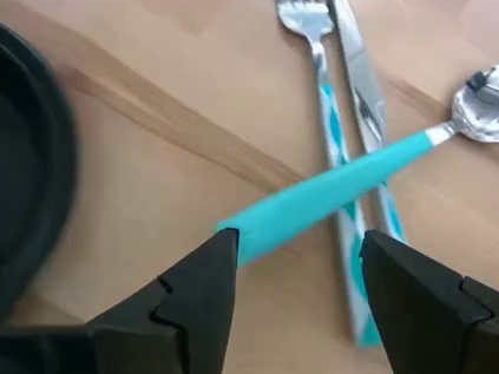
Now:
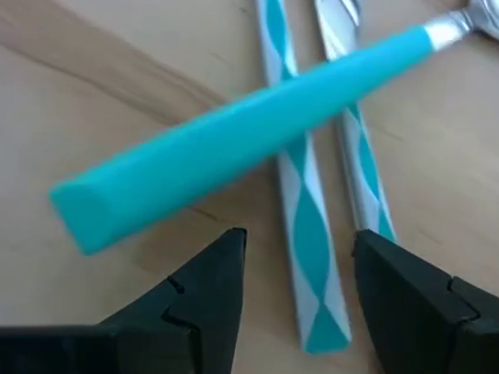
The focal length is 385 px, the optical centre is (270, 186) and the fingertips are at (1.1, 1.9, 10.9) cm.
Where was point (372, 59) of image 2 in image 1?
[395, 152]
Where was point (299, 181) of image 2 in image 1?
[353, 227]
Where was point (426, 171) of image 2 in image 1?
[432, 224]
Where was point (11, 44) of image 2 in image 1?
[167, 136]
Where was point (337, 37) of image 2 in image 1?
[372, 138]
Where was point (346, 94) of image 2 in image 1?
[383, 174]
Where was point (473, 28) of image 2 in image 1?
[456, 132]
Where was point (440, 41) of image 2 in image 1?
[436, 140]
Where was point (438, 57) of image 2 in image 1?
[435, 150]
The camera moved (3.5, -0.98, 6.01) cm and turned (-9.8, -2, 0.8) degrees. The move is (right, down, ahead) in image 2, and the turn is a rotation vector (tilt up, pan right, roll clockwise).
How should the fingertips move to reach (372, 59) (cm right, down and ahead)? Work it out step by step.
In image 1: (395, 152)
Lens distortion: small
With the camera's turn undone = (395, 152) rotated by (9.8, 2, -0.8) degrees = (413, 81)
Disparity in x = 413 - 372 = 41 px
Pixels from centre = 413 - 270 = 143 px
Depth = (focal length × move right - pixels from centre × move ahead) / disparity = (385 × 3.5 - 143 × 6.01) / 41 = (1347.5 - 859.43) / 41 = 488.07 / 41 = 11.9 cm
Right of the camera = (x - centre x) × depth / focal length = (372 - 270) × 11.9 / 385 = 3.2 cm
Down from the camera = (y - centre y) × depth / focal length = (59 - 186) × 11.9 / 385 = -3.9 cm
From the fingertips = (right, down, depth) - fingertips = (3.2, -3.9, 11.9) - (1.1, 1.9, 10.9) = (2.1, -5.8, 1.0) cm
Would closing now pinch that exact spot? no
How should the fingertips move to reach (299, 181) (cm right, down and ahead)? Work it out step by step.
In image 1: (353, 227)
Lens distortion: small
With the camera's turn undone = (353, 227) rotated by (9.8, 2, -0.8) degrees = (367, 160)
Disparity in x = 367 - 299 = 68 px
Pixels from centre = 367 - 270 = 97 px
Depth = (focal length × move right - pixels from centre × move ahead) / disparity = (385 × 3.5 - 97 × 6.01) / 68 = (1347.5 - 582.97) / 68 = 764.53 / 68 = 11.2 cm
Right of the camera = (x - centre x) × depth / focal length = (299 - 270) × 11.2 / 385 = 0.8 cm
Down from the camera = (y - centre y) × depth / focal length = (181 - 186) × 11.2 / 385 = -0.1 cm
From the fingertips = (right, down, depth) - fingertips = (0.8, -0.1, 11.2) - (1.1, 1.9, 10.9) = (-0.3, -2.0, 0.3) cm
Would closing now pinch that exact spot? maybe
